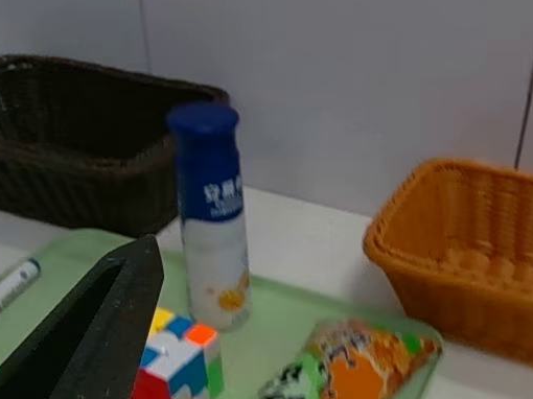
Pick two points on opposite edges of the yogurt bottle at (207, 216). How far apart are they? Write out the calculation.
True span ~ 4.4 cm
Opposite edges: (180, 218), (242, 214)
Span in pixels = sqrt((242 - 180)**2 + (218 - 214)**2) = 62 px
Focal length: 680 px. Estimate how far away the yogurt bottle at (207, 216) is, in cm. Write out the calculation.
Depth = focal length * true span / span in pixels = 680 * 4.4 / 62 = 48.3 cm
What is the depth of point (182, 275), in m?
0.615
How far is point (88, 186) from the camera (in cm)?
59.3
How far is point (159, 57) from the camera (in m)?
0.706
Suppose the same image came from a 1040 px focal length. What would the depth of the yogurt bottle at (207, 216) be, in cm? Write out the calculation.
Depth = focal length * true span / span in pixels = 1040 * 4.4 / 62 = 73.8 cm
